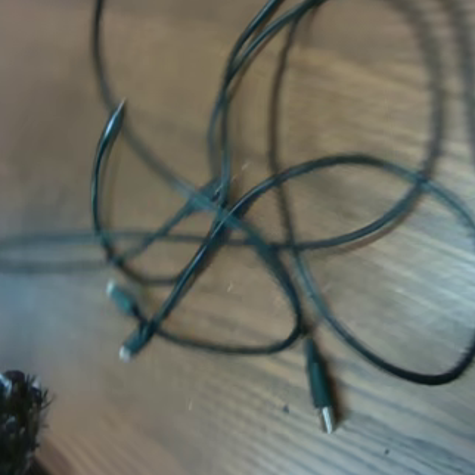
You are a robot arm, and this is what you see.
Question: Lateral offset, tool tip to the small plug at column 320, row 387?
Answer: Lining my fingers up with the small plug at column 320, row 387 takes a sideways move of 1.9cm to the right.

Question: Let me know the depth of the small plug at column 320, row 387.
Answer: Along the camera's viewing axis, the small plug at column 320, row 387 is 26.3cm out.

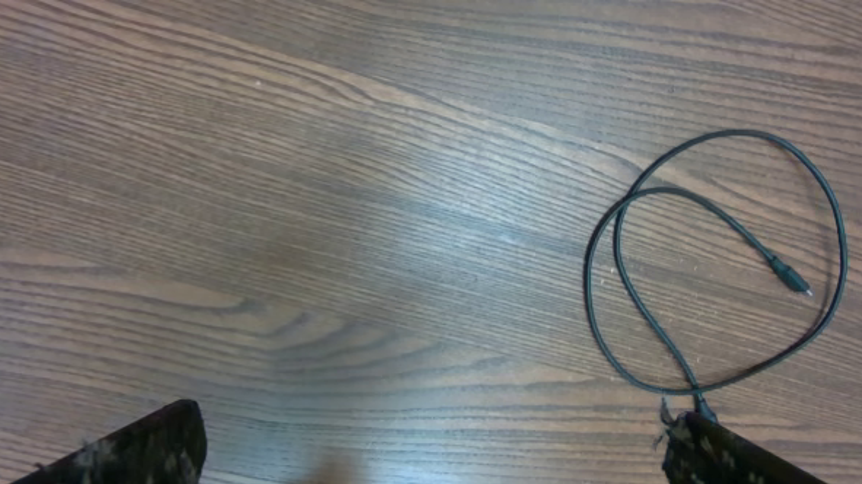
Question: Lateral offset, tool tip to the small plug at column 786, row 274?
Answer: Lining my fingers up with the small plug at column 786, row 274 takes a sideways move of 25.8cm to the right.

Question: Let me know the depth of the small plug at column 786, row 274.
Answer: Along the camera's viewing axis, the small plug at column 786, row 274 is 35.3cm out.

